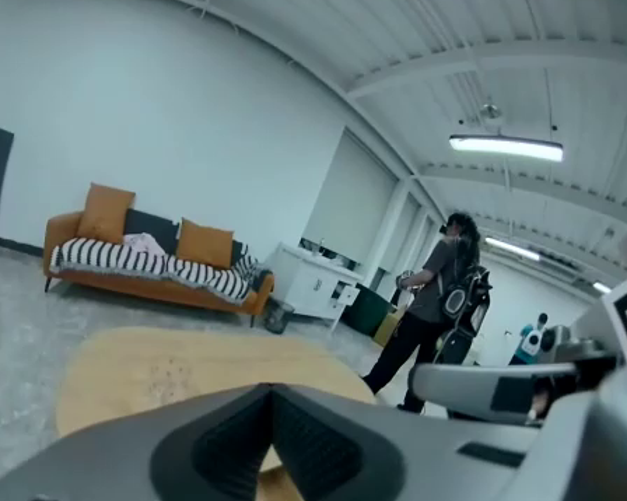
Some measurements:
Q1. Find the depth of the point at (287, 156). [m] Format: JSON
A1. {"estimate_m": 2.20}

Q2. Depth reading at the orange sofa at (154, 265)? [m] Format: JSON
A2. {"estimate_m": 1.18}

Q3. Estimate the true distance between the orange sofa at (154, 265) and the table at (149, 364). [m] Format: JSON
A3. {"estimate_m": 1.07}

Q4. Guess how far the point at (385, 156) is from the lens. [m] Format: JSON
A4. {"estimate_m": 3.12}

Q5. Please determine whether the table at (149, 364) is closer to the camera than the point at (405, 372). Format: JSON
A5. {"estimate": true}

